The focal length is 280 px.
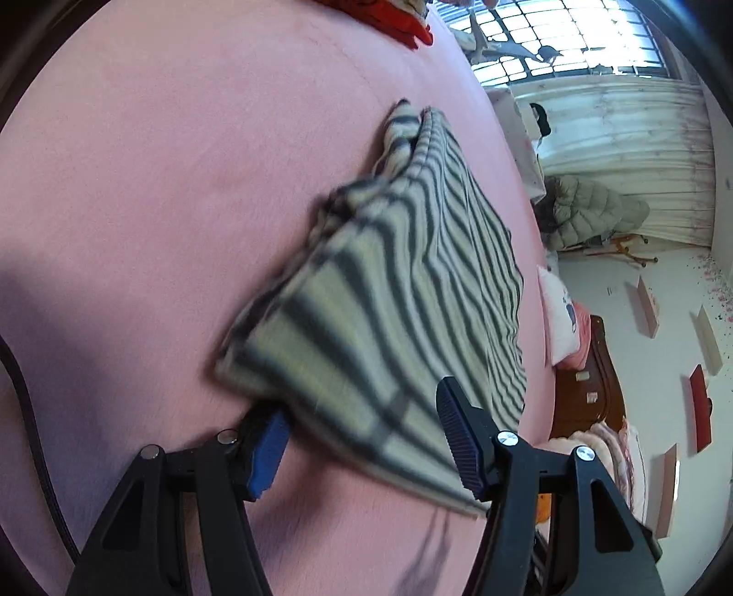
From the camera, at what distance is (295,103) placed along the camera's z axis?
0.381ft

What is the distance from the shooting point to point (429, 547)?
0.185 metres

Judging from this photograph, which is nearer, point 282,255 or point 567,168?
point 282,255

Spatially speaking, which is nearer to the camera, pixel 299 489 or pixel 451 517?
pixel 299 489

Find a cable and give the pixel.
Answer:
(28, 413)

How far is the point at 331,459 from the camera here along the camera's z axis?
118 millimetres

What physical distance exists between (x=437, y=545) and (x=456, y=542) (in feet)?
0.213

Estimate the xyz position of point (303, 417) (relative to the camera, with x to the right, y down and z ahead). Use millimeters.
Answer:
(-23, 41, 100)

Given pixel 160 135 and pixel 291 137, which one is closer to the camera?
pixel 160 135

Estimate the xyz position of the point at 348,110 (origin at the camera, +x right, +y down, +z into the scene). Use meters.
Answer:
(-0.010, -0.129, 0.149)

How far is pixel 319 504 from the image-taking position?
0.355ft

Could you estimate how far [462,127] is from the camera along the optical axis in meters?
0.376

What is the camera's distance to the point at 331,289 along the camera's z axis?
100 mm

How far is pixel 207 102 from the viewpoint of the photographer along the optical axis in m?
0.080

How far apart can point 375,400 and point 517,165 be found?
66.16 inches

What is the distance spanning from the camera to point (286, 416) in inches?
3.85

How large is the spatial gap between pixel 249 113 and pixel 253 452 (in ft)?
0.437

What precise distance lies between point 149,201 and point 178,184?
0.013 metres
